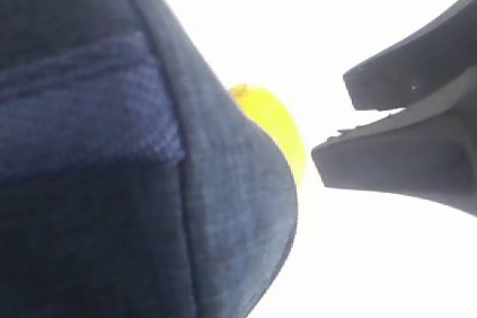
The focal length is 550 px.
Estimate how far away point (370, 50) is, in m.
0.36
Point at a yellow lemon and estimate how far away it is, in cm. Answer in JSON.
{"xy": [258, 102], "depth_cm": 27.0}
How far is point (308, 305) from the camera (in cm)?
35.5
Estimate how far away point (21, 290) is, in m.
0.12
